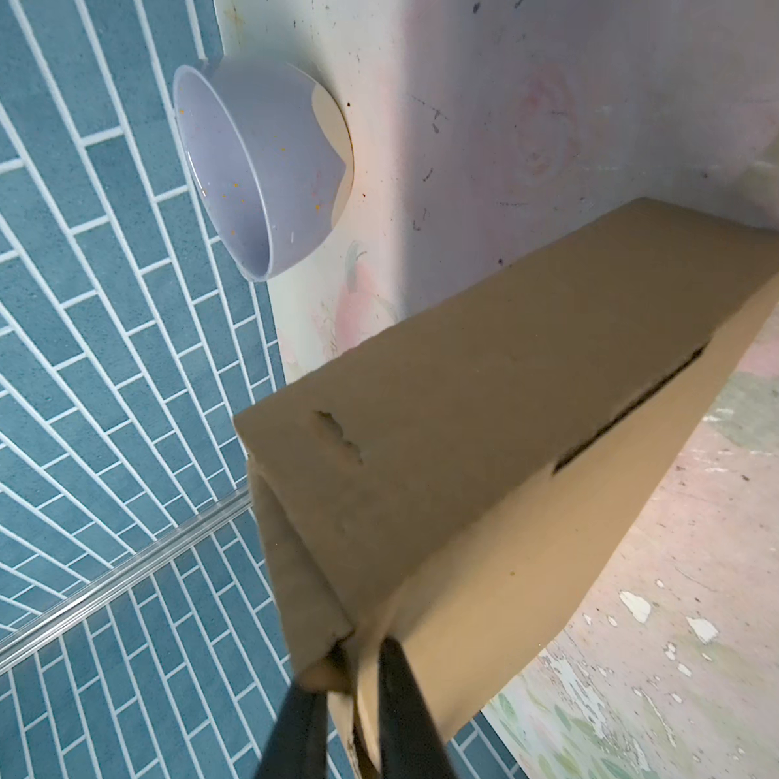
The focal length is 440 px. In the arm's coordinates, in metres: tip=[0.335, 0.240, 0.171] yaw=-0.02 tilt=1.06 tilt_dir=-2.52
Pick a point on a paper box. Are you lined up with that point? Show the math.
Paper box: at (461, 461)
Going straight down, the gripper lands at: (722, 342)
Offset right in the image ≈ -0.012 m
Offset up in the image ≈ 0.026 m (measured parallel to the ground, though from here the point appears below the landing spot)
Image right, in the arm's axes = (cos(yaw), sin(yaw)) = (cos(-0.02), sin(-0.02)) = (1.000, -0.020)
Image up, in the arm's axes = (-sin(yaw), cos(yaw)) = (0.020, 1.000)
Move = offset right × image right + offset up × image up = -0.012 × (1.000, -0.020) + 0.026 × (0.020, 1.000) = (-0.011, 0.026) m
New position = tip + move = (0.335, 0.240) + (-0.011, 0.026) = (0.324, 0.266) m
Length of the move = √((-0.011)² + 0.026²) = 0.028 m
Lined up (within 0.02 m)? 0.028 ≥ 0.02, so no
